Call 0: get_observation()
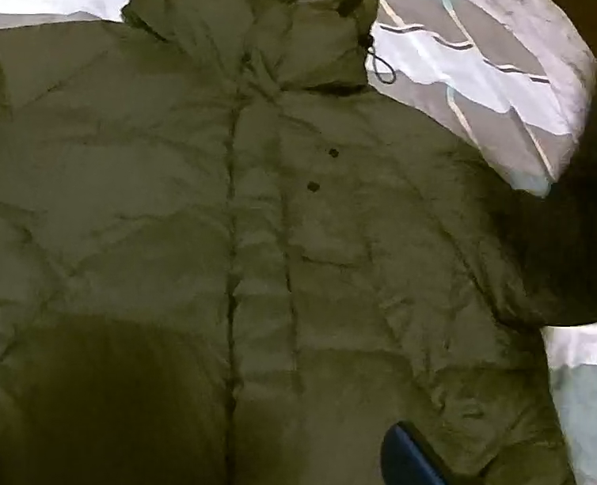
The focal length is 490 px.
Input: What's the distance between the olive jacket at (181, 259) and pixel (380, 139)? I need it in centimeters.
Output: Just about 25.6 cm.
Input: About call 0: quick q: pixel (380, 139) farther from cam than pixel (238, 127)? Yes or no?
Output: Yes.
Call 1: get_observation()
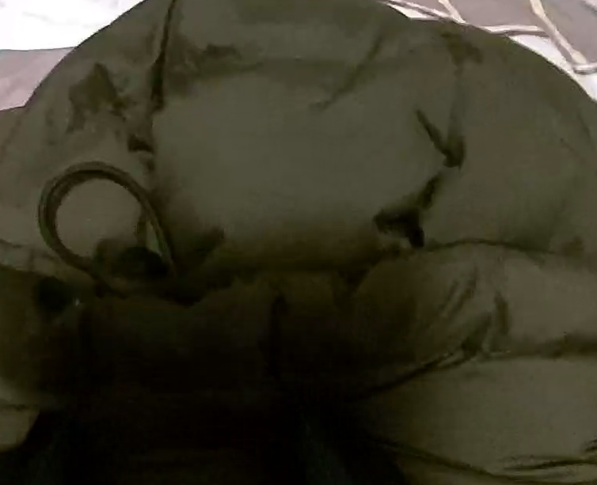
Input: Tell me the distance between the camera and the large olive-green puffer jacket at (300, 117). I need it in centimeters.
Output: It's roughly 10.8 cm from the lens.
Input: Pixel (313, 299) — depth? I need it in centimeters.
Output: The depth is 10.5 cm.
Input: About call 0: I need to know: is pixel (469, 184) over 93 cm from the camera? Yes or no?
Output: No.
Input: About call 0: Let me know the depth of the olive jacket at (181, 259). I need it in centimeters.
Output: 32.3 cm, roughly.
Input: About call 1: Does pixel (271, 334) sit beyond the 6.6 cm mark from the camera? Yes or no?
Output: Yes.
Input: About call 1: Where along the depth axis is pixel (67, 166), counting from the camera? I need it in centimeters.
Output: About 11.2 cm from the camera.
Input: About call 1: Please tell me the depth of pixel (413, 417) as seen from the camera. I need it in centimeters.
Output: Close to 10.4 cm.
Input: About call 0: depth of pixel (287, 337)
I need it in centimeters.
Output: Roughly 32.3 cm.
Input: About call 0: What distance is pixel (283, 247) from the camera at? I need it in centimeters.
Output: Pixel (283, 247) sits about 37.0 cm away.
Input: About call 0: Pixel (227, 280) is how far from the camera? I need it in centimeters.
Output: About 33.1 cm.
